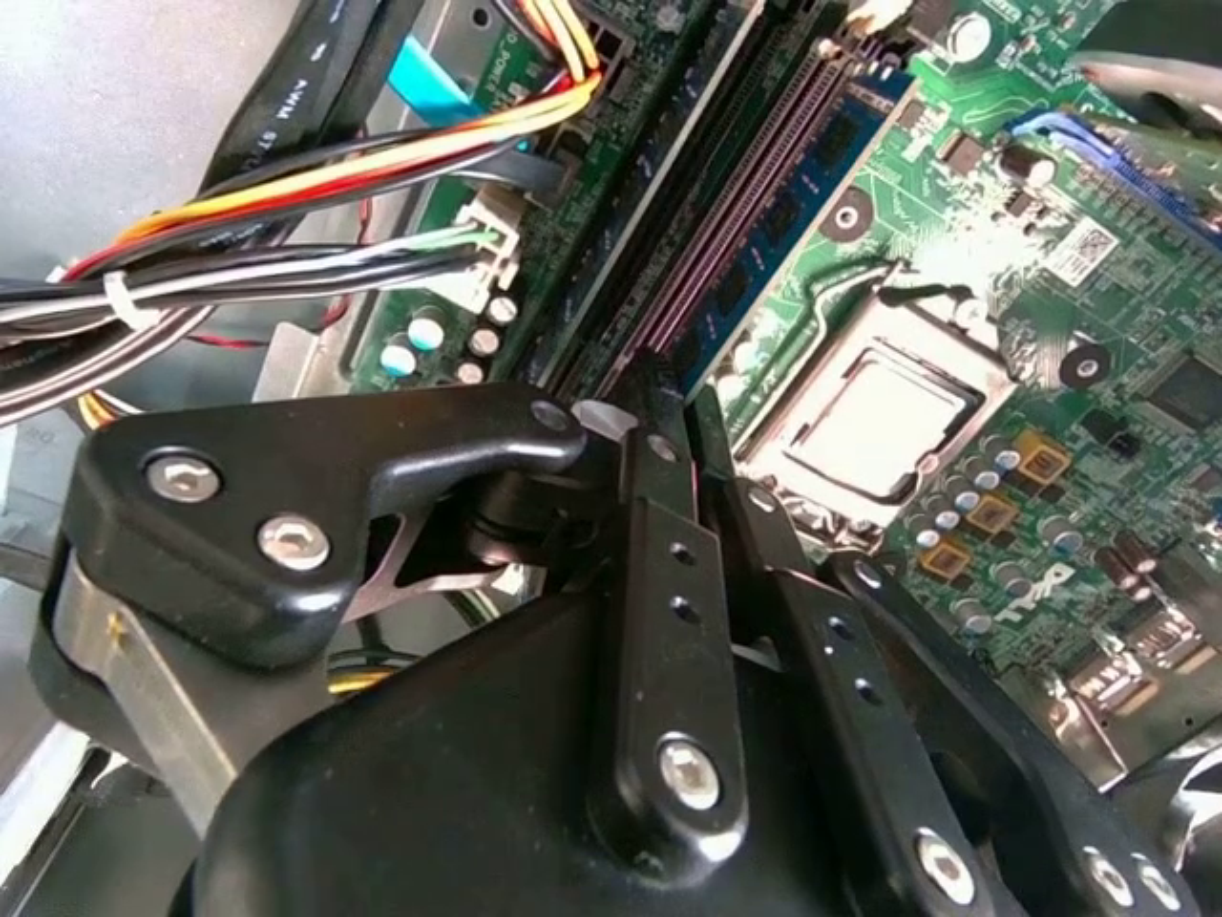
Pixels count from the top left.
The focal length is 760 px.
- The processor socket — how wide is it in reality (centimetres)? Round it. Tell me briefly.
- That'd be about 6cm.
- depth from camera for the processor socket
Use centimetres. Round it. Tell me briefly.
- 18cm or so.
